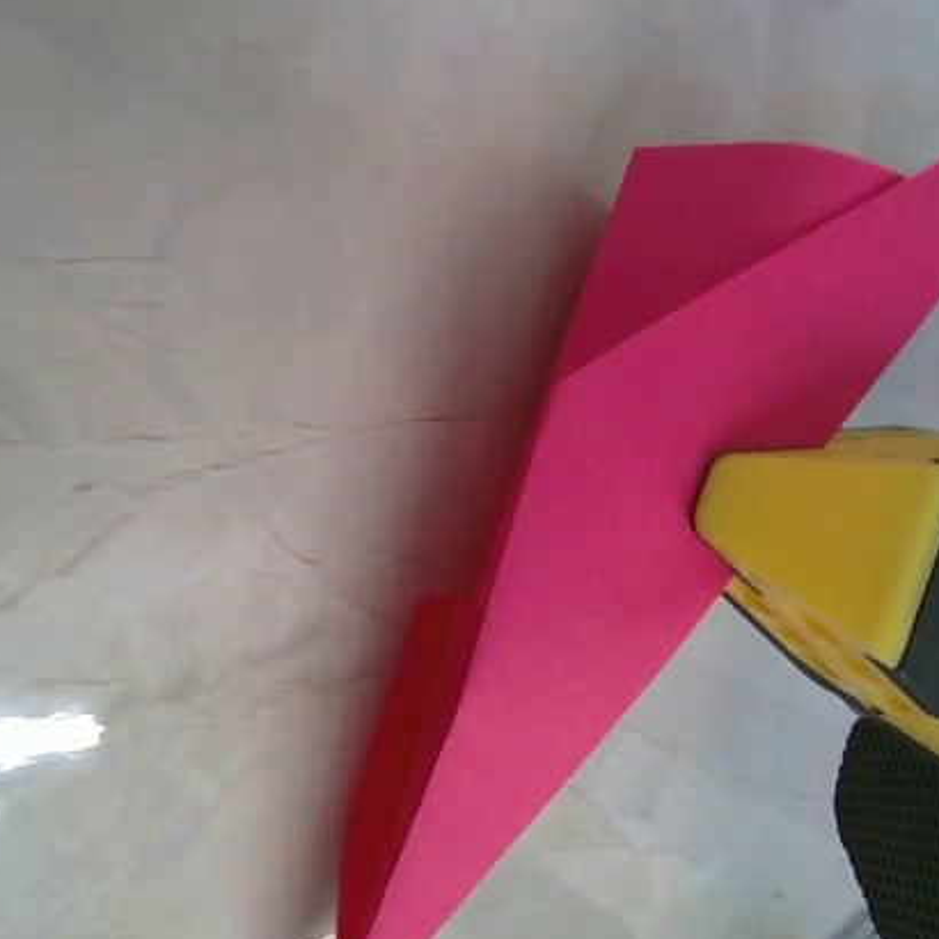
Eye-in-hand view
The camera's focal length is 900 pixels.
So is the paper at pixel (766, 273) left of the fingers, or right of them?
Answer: My answer: right.
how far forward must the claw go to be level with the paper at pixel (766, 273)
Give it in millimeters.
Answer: Around 86 millimeters forward.
